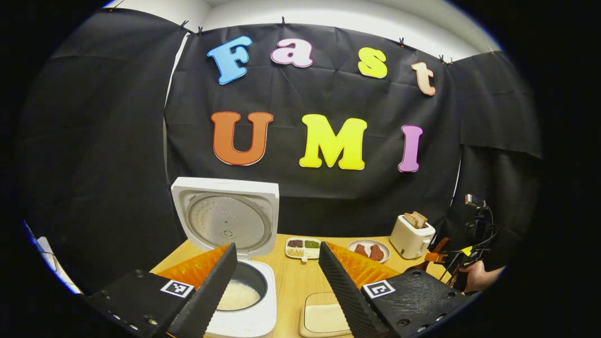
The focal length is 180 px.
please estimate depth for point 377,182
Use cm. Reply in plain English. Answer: Relative to the camera, point 377,182 sits at a depth of 88 cm.
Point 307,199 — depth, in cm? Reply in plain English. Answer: From the viewpoint of this photo, point 307,199 is 90 cm away.
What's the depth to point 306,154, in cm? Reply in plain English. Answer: Point 306,154 sits 89 cm from the camera.
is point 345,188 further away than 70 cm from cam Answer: Yes
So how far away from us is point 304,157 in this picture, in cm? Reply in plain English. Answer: Point 304,157 is at a depth of 89 cm.
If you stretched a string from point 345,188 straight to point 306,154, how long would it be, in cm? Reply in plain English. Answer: Point 306,154 lies at a distance from point 345,188 of about 29 cm.
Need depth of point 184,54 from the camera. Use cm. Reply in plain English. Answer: Point 184,54 sits 72 cm from the camera.
